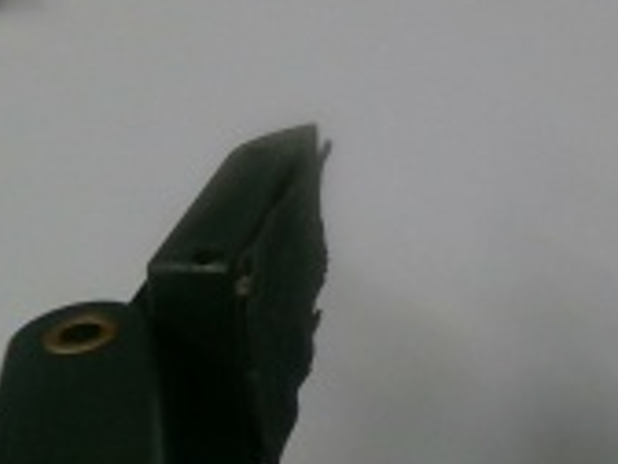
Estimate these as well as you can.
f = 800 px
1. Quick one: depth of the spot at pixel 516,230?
Roughly 7.4in.
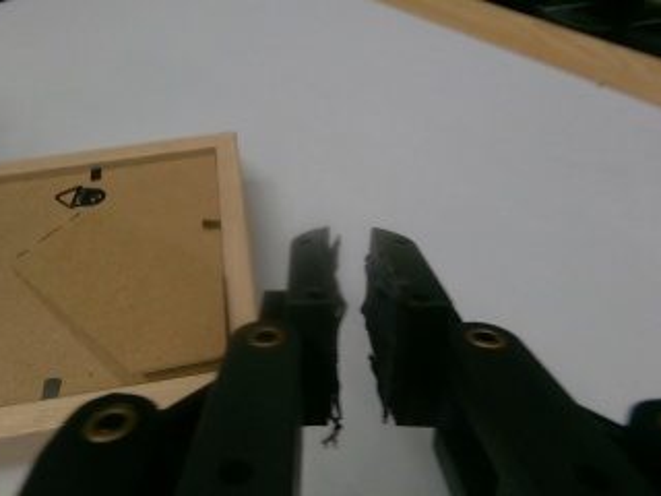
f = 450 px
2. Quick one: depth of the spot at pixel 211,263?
Roughly 6.2in.
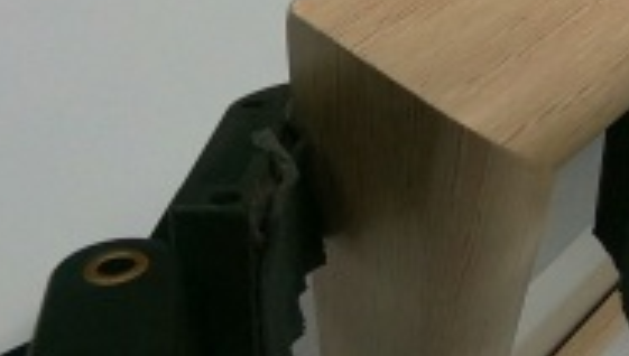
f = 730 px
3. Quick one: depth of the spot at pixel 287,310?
Roughly 3.3in.
